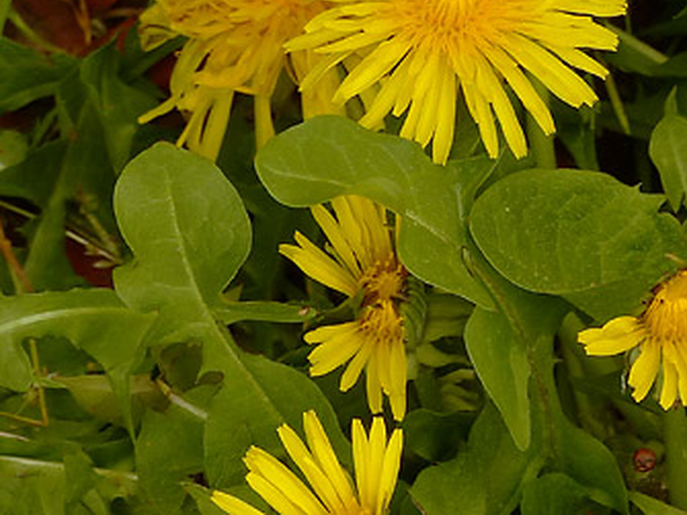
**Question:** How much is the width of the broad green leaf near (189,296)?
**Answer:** 16 mm

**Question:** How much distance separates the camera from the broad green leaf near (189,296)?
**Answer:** 233 mm

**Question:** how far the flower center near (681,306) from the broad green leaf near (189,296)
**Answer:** 66 mm

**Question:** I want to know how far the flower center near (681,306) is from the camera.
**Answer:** 213 mm

